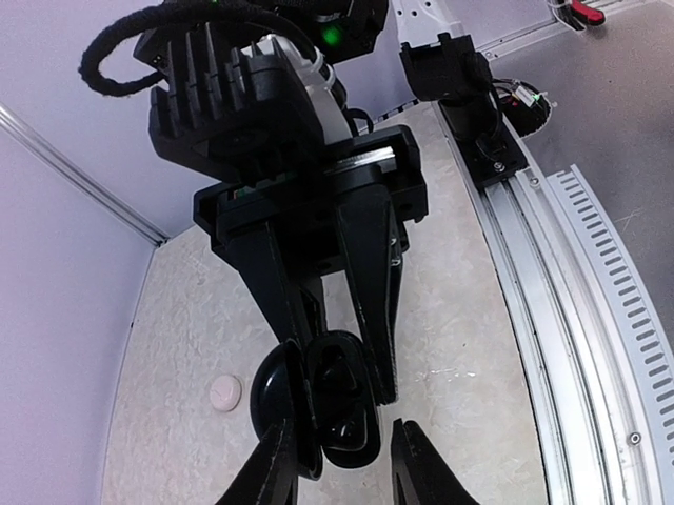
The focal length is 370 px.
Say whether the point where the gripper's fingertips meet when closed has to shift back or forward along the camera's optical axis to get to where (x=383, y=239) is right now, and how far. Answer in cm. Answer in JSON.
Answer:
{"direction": "forward", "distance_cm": 3.6}

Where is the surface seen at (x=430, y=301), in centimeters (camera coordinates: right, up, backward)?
(9.3, -4.9, -36.8)

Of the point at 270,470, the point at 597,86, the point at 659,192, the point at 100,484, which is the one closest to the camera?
the point at 270,470

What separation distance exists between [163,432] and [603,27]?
37.22 inches

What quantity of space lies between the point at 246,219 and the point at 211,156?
5.4 centimetres

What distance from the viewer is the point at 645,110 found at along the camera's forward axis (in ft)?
1.031

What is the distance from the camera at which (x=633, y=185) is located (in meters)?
0.290

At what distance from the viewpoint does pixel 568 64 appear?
419 mm

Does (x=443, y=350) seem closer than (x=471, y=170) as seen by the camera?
Yes

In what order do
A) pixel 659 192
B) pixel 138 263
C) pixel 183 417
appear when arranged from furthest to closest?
pixel 138 263 → pixel 183 417 → pixel 659 192

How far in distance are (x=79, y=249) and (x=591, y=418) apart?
2.993 ft

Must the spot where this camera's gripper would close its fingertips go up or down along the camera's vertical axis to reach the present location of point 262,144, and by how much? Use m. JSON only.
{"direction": "up", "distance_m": 0.079}

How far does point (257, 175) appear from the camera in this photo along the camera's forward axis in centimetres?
11.3

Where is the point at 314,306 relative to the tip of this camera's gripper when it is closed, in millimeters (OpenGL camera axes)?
(-12, 27, -71)

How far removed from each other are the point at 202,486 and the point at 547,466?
397 millimetres

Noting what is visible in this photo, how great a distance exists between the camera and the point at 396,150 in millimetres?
147

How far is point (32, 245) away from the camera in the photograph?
0.583 m

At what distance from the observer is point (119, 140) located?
26.57 inches

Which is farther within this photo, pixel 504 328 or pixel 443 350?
pixel 443 350

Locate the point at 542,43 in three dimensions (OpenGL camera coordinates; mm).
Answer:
(329, 337, -469)

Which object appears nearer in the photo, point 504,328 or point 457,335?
point 504,328

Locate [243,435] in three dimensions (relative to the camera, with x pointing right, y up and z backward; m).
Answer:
(-0.114, -0.219, -0.403)

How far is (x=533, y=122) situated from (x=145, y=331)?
2.464 feet

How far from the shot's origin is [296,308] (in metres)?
0.135

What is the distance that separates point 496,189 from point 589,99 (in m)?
0.189

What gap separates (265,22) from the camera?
0.273ft

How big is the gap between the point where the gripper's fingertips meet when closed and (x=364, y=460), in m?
0.022
